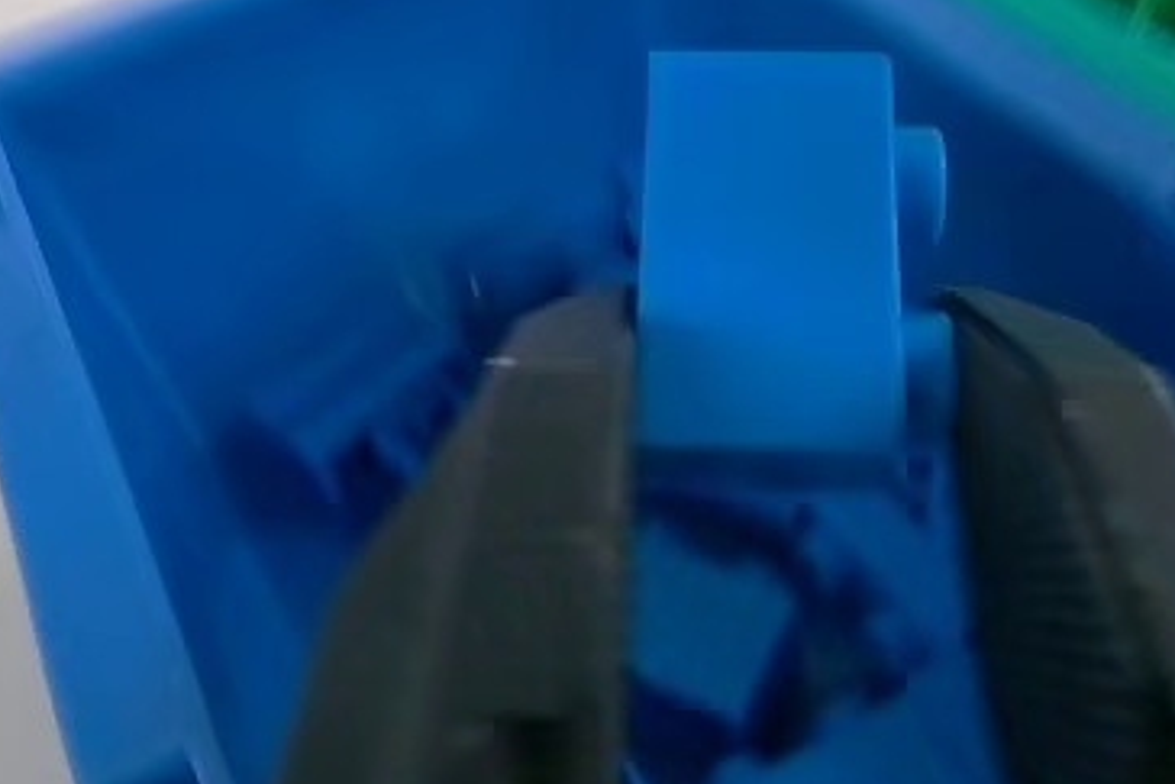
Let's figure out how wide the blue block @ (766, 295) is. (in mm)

19 millimetres

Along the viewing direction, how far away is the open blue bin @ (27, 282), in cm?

14.5 centimetres

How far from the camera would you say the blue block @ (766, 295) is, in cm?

9.4 centimetres

